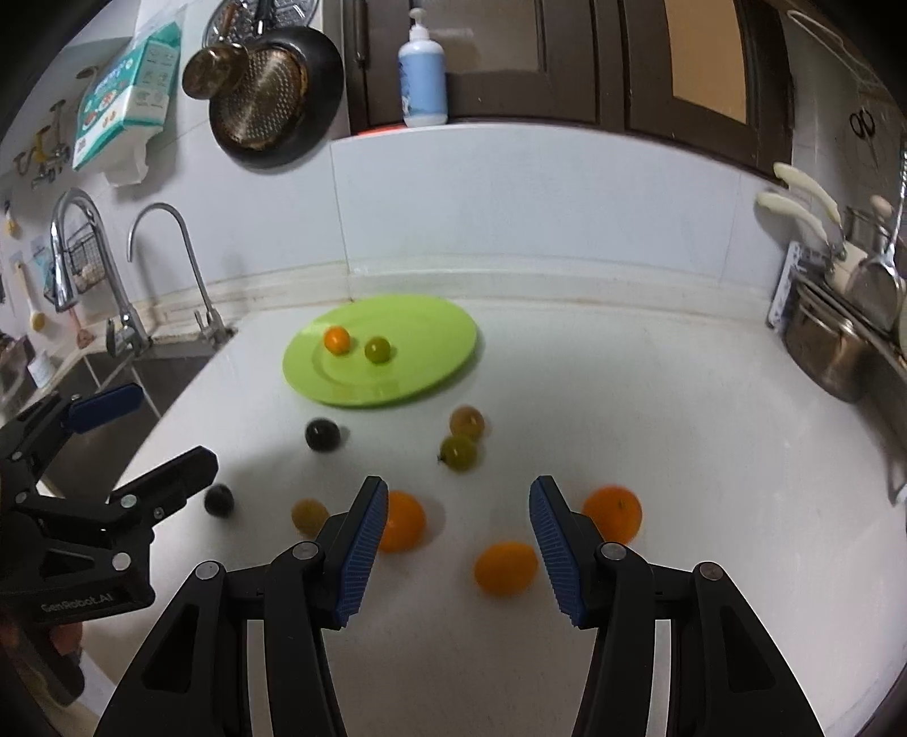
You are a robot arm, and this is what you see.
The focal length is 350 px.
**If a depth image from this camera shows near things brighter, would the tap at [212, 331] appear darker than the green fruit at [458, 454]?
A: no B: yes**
B

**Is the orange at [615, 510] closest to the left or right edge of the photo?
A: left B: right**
B

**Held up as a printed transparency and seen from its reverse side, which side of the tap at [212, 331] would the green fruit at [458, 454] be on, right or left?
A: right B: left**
B

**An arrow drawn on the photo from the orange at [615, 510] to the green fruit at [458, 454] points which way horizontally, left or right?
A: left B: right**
A

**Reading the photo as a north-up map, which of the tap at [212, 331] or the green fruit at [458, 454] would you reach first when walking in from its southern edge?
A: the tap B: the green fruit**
B

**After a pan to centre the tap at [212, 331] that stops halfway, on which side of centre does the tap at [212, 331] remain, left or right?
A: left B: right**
A

